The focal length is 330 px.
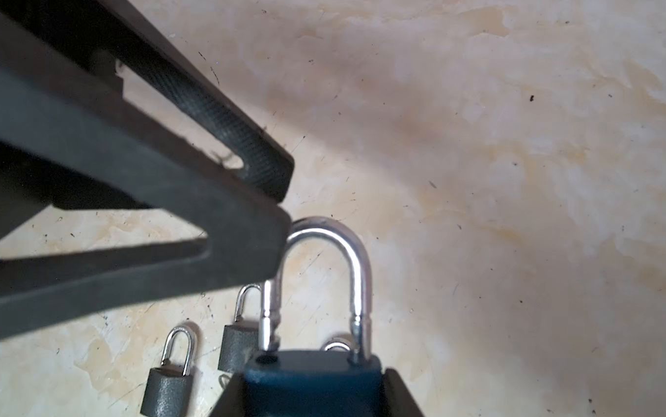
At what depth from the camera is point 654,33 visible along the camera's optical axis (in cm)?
25.9

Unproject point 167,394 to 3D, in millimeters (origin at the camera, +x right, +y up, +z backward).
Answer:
(-116, -122, -223)

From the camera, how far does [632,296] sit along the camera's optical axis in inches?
8.49

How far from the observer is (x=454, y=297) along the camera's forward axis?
22.8 centimetres

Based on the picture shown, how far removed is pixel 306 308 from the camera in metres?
0.24

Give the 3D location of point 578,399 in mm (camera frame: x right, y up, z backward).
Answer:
(141, -104, -204)

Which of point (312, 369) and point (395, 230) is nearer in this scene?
point (312, 369)

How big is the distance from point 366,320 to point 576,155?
8.98 inches

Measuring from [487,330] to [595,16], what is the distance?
239 millimetres

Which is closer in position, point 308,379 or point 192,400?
point 308,379

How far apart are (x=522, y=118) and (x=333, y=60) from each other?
6.12 inches

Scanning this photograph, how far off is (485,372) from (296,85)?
0.25 meters

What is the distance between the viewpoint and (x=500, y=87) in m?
0.26

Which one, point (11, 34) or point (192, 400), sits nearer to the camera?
point (11, 34)

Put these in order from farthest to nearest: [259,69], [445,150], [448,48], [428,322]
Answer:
[259,69] > [448,48] > [445,150] > [428,322]

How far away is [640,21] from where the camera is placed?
263mm

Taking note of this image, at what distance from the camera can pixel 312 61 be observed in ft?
0.97

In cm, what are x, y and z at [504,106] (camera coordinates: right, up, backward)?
(12.7, 7.2, -25.9)

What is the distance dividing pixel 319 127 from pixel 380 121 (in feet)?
0.16

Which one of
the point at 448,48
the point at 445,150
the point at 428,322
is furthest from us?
the point at 448,48

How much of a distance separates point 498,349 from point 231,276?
205mm

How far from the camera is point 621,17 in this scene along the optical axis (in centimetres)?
26.6

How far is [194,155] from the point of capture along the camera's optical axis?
59mm
